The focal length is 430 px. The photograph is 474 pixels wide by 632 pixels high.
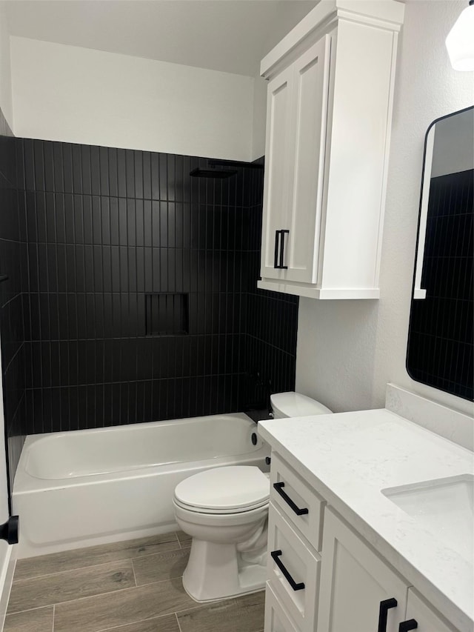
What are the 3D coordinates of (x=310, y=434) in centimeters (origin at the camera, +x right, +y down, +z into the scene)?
(23, 37, 133)

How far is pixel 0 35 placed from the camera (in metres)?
2.18

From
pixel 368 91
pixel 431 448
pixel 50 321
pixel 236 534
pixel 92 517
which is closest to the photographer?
pixel 431 448

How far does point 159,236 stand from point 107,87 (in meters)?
0.96

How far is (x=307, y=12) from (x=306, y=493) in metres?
2.21

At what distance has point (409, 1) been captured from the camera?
1.48 metres

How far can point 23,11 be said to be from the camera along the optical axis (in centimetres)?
228

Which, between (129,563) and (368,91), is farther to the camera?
(129,563)

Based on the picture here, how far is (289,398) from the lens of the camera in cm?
209

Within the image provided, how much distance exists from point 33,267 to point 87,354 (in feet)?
2.09

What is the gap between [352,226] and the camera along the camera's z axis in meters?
1.58

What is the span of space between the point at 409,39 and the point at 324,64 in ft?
1.01

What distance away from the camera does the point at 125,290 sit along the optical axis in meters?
2.85

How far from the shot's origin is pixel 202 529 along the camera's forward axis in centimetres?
188

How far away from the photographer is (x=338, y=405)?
1964mm

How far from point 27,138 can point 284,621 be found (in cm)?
272

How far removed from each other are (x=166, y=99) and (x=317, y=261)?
188 cm

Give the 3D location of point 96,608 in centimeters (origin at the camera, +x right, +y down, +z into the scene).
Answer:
(-61, 127, 188)

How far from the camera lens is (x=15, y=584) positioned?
2008 mm

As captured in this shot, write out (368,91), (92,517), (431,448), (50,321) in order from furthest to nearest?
(50,321)
(92,517)
(368,91)
(431,448)

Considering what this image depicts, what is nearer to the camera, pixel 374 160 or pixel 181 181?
pixel 374 160

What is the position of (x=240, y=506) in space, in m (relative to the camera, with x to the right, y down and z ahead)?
(0.01, 0.82, 1.86)

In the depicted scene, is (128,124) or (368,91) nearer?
(368,91)
